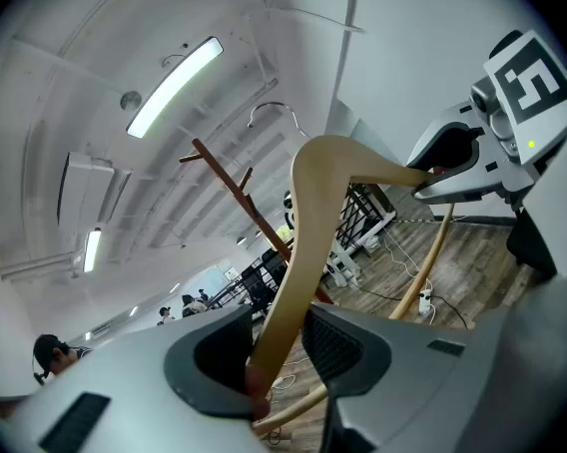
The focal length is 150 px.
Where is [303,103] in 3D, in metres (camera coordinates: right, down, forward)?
(0.404, -2.257, 2.340)

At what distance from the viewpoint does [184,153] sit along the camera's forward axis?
2191mm

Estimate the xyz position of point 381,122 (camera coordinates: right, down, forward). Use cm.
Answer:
(116.8, -123.1, 142.6)

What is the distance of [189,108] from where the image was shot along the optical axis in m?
1.63

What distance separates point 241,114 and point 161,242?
415.3cm

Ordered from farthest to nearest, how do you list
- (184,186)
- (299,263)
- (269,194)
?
(269,194), (184,186), (299,263)

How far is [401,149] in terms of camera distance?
146.6 cm

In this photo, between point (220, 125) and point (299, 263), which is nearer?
point (299, 263)

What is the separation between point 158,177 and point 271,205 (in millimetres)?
3715

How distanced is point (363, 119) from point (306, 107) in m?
1.26

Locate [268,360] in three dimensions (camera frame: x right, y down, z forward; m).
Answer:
(-0.009, 0.090, 0.080)

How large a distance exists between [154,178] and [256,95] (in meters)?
2.33

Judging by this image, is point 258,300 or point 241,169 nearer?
point 258,300

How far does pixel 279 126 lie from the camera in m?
3.69

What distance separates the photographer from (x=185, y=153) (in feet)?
7.26

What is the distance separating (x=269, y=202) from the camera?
5396mm

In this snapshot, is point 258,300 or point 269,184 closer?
point 258,300

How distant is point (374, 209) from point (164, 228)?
17.152 feet

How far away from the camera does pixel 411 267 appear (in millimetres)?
1394

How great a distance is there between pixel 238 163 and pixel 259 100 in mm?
1720

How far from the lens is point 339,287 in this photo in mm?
2171

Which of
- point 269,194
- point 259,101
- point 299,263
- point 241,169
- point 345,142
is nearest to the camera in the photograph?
point 299,263

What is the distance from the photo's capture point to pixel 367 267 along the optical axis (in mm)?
2082
